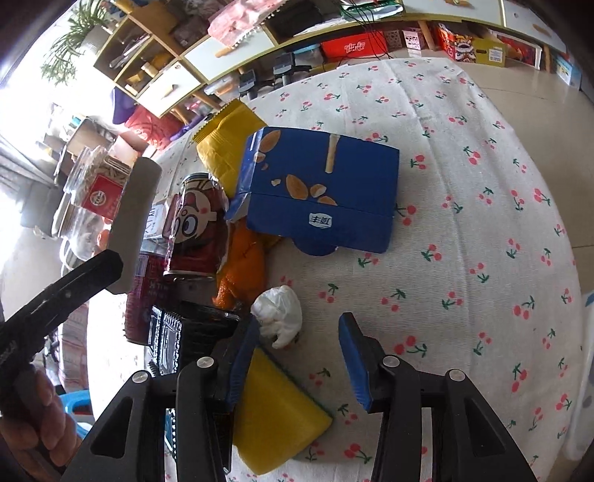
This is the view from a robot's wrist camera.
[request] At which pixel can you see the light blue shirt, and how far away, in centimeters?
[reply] Not found.
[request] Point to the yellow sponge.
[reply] column 275, row 412
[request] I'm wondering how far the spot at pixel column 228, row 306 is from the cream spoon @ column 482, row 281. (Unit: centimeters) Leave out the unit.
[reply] No cream spoon in this image.
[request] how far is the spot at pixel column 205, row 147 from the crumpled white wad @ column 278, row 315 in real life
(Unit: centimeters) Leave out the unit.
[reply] 13.5
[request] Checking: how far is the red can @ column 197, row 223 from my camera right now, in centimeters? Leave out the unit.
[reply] 14.8
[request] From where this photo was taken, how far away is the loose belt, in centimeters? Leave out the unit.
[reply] No loose belt in view.
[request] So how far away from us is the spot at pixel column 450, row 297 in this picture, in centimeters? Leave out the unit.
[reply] 10.3
